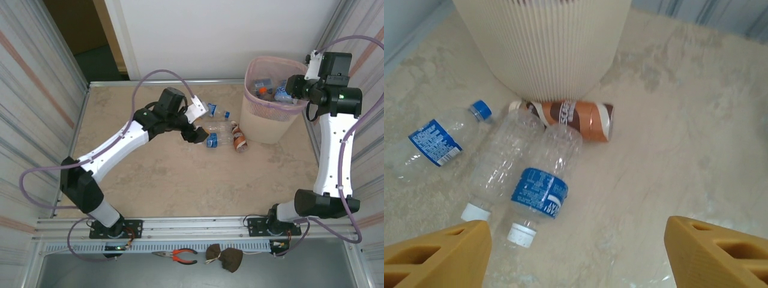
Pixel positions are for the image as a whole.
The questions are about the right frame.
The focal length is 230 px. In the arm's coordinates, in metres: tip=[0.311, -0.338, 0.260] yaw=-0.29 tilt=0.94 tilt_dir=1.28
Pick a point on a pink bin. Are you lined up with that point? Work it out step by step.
Pink bin: at (547, 48)
Where the gripper would land if it went straight down: (574, 252)
Gap right in the image: about -0.033 m
Gap up in the image: about 0.207 m
Image right, in the arm's axes = (cos(yaw), sin(yaw)) = (cos(-0.29), sin(-0.29)) = (0.958, -0.286)
Image up, in the arm's axes = (-sin(yaw), cos(yaw)) = (0.286, 0.958)
Move = gap right * image right + gap up * image up = -0.033 * (0.958, -0.286) + 0.207 * (0.286, 0.958) = (0.028, 0.208) m
Goal = tip + move = (0.311, -0.338) + (0.028, 0.208) = (0.339, -0.130) m
Length of the move = sqrt(0.028^2 + 0.208^2) = 0.210 m
Lined up (within 0.02 m)? 0.210 >= 0.02, so no
